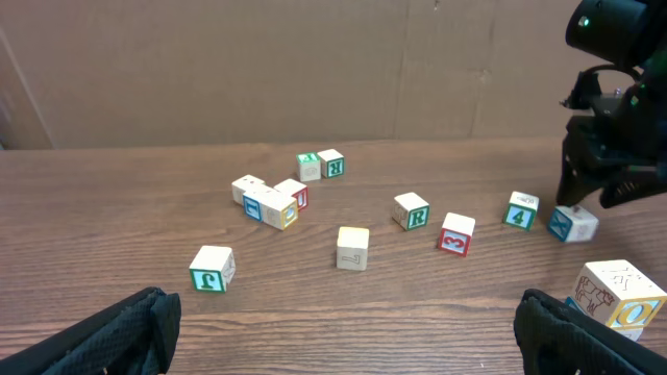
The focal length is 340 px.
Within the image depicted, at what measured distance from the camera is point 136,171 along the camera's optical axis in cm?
52.1

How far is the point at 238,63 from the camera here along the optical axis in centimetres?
56.8

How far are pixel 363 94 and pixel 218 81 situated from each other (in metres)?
0.253

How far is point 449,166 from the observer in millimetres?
535

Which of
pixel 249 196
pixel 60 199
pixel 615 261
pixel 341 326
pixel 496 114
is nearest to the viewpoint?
pixel 615 261

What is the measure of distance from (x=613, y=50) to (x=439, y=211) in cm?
23.0

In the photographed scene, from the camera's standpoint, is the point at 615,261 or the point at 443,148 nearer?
the point at 615,261

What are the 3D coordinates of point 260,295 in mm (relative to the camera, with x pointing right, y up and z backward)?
(-68, -98, -310)

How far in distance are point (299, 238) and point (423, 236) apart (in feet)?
0.460

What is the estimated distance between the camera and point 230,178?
0.501 meters

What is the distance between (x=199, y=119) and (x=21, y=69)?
0.304 meters

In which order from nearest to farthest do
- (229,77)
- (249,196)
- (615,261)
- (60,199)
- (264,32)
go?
(615,261) → (249,196) → (60,199) → (264,32) → (229,77)

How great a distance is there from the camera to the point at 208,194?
0.463 metres

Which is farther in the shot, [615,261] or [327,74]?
[327,74]

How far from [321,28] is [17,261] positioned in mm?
492

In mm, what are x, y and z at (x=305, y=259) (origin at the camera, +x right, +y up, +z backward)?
(-30, -74, -352)

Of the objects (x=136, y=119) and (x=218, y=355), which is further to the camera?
(x=136, y=119)

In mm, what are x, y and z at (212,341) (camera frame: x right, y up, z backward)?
(-98, -122, -269)

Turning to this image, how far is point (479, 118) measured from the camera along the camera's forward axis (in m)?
0.622

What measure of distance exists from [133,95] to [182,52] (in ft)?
0.413

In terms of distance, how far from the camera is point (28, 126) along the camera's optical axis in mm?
631

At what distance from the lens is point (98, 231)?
1.279 feet

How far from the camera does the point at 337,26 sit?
53.9cm
